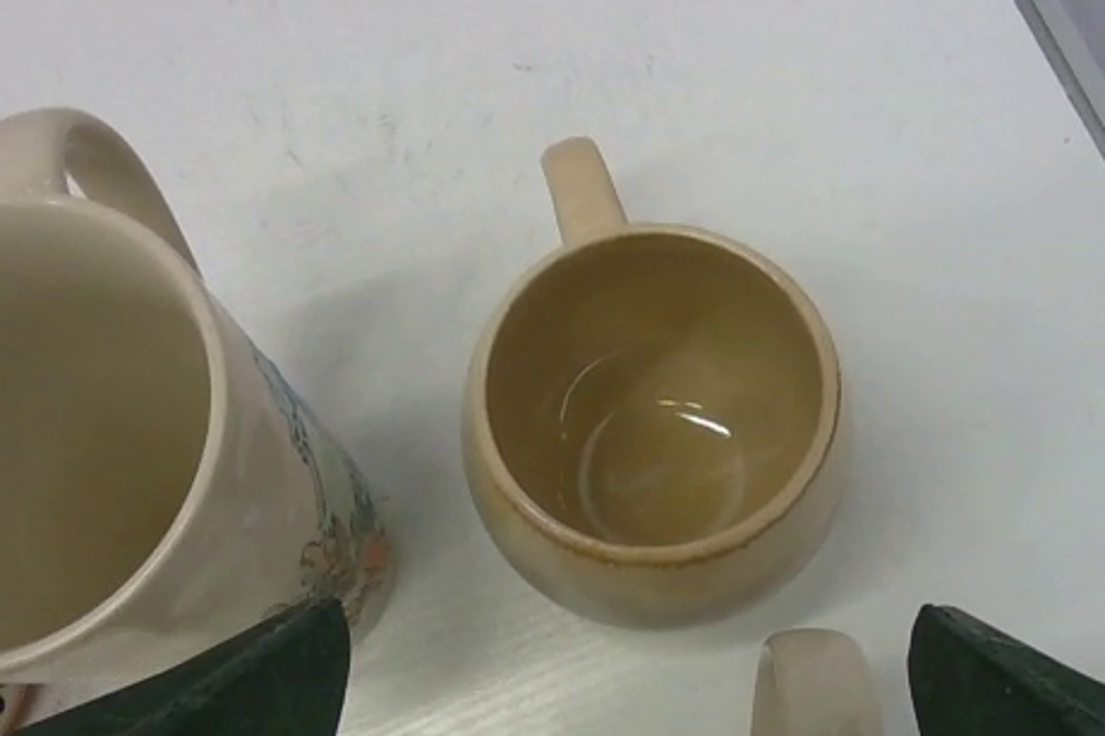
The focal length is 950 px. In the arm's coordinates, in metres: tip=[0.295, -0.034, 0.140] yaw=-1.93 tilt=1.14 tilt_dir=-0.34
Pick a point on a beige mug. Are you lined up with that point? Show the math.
Beige mug: pixel (655, 391)
Going straight down, the gripper lands at: (655, 694)
Gap right in the picture ≈ 0.001 m
Gap up in the picture ≈ 0.092 m
Picture right, in the arm's axes = (cos(yaw), sin(yaw)) = (cos(-1.93), sin(-1.93)) = (-0.352, -0.936)
Picture up, in the arm's axes = (-sin(yaw), cos(yaw)) = (0.936, -0.352)
Move = gap right × picture right + gap up × picture up = 0.001 × (-0.352, -0.936) + 0.092 × (0.936, -0.352) = (0.086, -0.033) m
New position = tip + move = (0.295, -0.034) + (0.086, -0.033) = (0.381, -0.067) m
Length of the move = √(0.086² + (-0.033)²) = 0.092 m
Lined up (within 0.02 m)? 0.092 ≥ 0.02, so no
